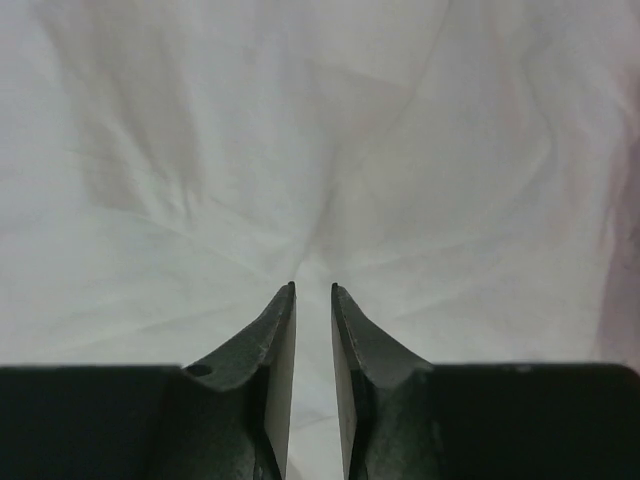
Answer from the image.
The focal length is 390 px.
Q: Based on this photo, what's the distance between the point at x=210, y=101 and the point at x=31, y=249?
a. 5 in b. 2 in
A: a. 5 in
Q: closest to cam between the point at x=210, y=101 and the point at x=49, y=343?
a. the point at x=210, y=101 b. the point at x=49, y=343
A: a. the point at x=210, y=101
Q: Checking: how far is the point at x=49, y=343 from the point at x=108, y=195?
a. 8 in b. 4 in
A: b. 4 in
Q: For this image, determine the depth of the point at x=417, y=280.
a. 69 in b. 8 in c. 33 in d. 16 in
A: b. 8 in
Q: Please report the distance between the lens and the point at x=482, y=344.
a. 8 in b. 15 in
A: a. 8 in
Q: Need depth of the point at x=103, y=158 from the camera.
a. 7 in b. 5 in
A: a. 7 in
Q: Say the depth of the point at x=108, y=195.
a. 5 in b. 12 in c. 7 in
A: c. 7 in
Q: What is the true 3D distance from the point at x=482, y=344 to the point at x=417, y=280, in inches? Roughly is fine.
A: 2 in
